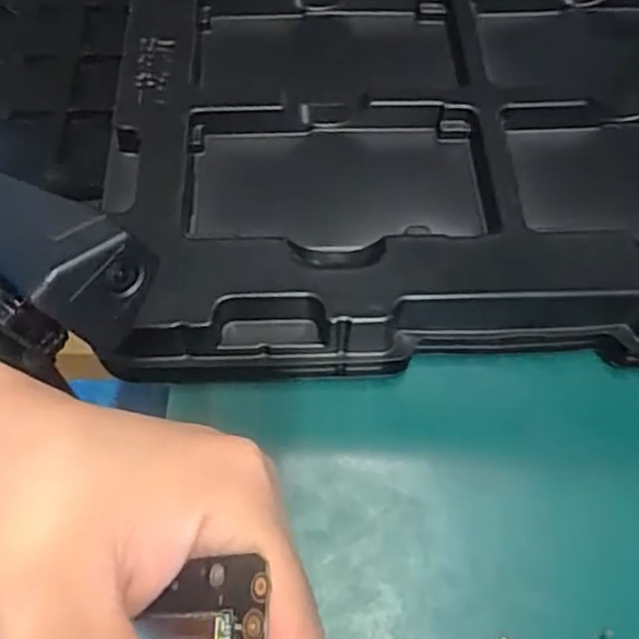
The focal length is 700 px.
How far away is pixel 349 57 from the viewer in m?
0.369

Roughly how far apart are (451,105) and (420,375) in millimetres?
127

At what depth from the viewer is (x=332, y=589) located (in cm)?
25.2

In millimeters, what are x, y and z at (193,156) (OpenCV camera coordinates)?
(-57, -76, 316)

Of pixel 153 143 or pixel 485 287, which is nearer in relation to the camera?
pixel 485 287

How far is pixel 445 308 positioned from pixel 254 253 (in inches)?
3.08

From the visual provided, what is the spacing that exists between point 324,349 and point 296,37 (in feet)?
0.621

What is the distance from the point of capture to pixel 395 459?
0.272 meters

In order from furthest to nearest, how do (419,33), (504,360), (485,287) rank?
(419,33) > (504,360) > (485,287)

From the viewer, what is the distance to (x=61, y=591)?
0.134m

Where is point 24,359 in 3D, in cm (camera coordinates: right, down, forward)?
(-7.9, 1.0, 18.9)

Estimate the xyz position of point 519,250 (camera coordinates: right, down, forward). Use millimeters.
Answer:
(81, -29, 279)

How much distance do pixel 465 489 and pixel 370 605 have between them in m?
0.055

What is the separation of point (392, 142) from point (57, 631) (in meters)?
0.255

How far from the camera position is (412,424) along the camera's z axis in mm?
279

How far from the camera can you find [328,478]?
268 millimetres

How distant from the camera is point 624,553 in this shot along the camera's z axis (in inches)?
10.23

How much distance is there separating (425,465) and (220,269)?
0.109 metres

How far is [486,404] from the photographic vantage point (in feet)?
0.933

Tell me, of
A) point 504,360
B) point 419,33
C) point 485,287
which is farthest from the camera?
point 419,33

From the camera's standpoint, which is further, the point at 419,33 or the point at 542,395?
the point at 419,33

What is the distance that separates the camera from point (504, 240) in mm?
280
